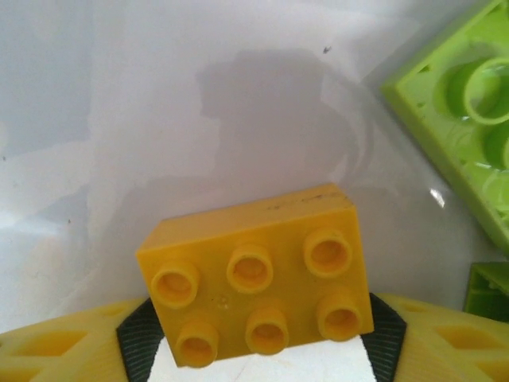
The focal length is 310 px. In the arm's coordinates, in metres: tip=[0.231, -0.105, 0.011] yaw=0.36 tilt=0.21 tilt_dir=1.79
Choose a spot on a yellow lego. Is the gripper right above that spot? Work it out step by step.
Yellow lego: at (258, 278)
Going straight down, the gripper lands at: (260, 307)
Gap right in the picture ≈ 0.000 m
Gap up in the picture ≈ 0.022 m
Picture right, in the arm's axes = (cos(yaw), sin(yaw)) = (cos(0.36), sin(0.36)) = (0.936, 0.352)
Picture up, in the arm's axes = (-sin(yaw), cos(yaw)) = (-0.352, 0.936)
Move = gap right · picture right + gap up · picture up = 0.000 · (0.936, 0.352) + 0.022 · (-0.352, 0.936) = (-0.008, 0.021) m
Target = tip + move = (0.231, -0.105) + (-0.008, 0.021) = (0.223, -0.084) m
Distance to move = √((-0.008)² + 0.021²) = 0.022 m
Lined up (within 0.02 m)? 0.022 ≥ 0.02, so no
